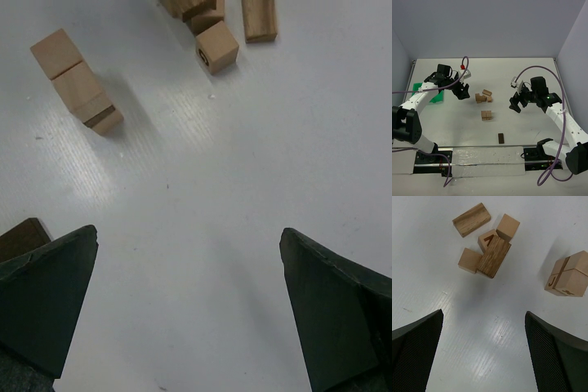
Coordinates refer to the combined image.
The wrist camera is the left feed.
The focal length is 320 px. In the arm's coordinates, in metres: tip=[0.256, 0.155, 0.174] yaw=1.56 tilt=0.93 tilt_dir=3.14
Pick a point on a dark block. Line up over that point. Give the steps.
Dark block: at (13, 241)
Where the gripper would land: (196, 222)
Error right in the picture ~ -0.172 m
Error up in the picture ~ -0.018 m
Picture right, in the arm's axes = (cos(yaw), sin(yaw)) = (cos(1.56), sin(1.56)) = (0.011, 1.000)
Picture up, in the arm's axes = (-sin(yaw), cos(yaw)) = (-1.000, 0.011)
Move = error right * picture right + error up * picture up = -0.172 * (0.011, 1.000) + (-0.018) * (-1.000, 0.011) = (0.016, -0.172) m
Goal = tip + move = (0.256, 0.155) + (0.016, -0.172) = (0.272, -0.017) m
Distance to move = sqrt(0.016**2 + (-0.172)**2) = 0.173 m
Lined up already (within 0.02 m)? 0.173 >= 0.02, so no
